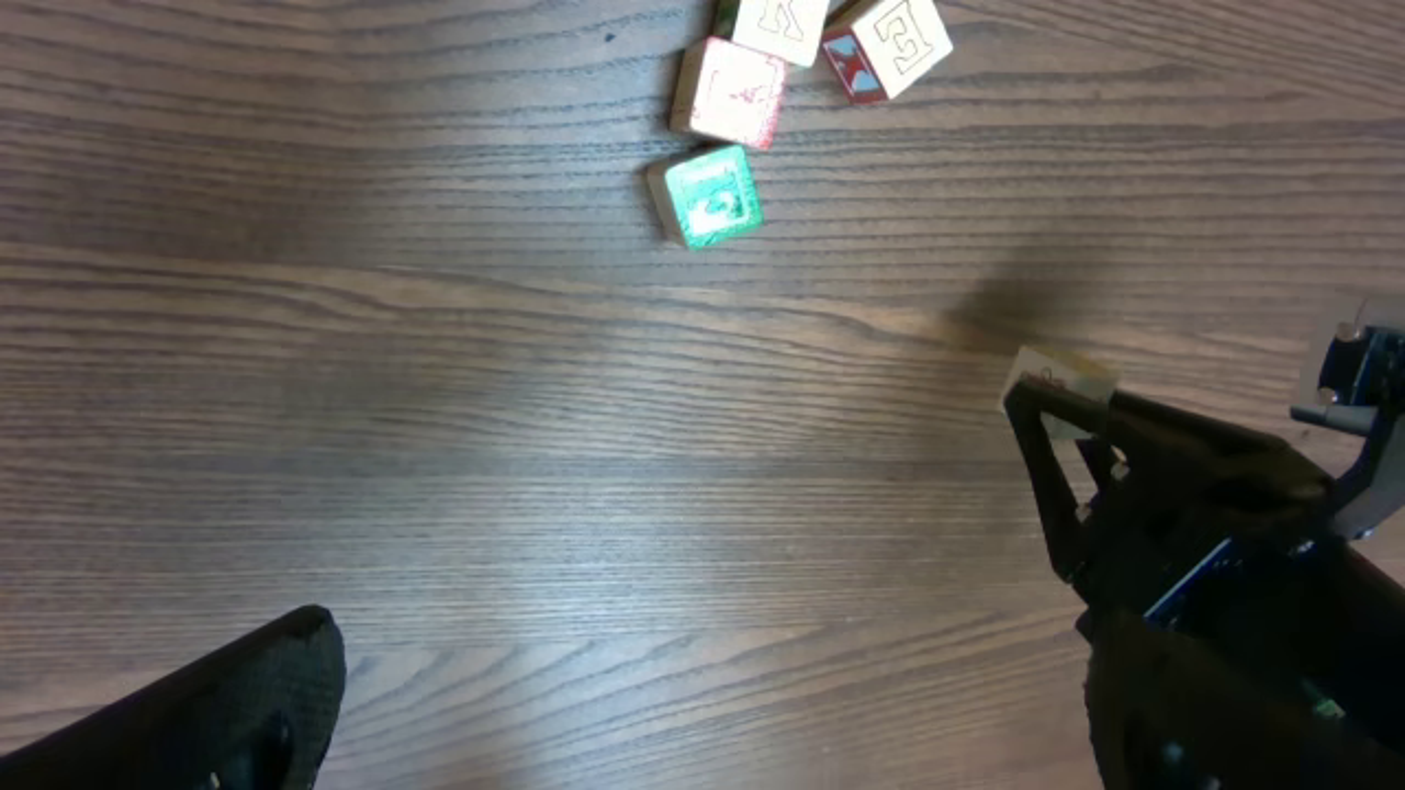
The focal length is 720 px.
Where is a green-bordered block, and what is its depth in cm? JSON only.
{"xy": [705, 187], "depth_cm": 24.5}
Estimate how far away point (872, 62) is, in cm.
24.8
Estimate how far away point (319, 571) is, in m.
0.280
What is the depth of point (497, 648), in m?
0.313
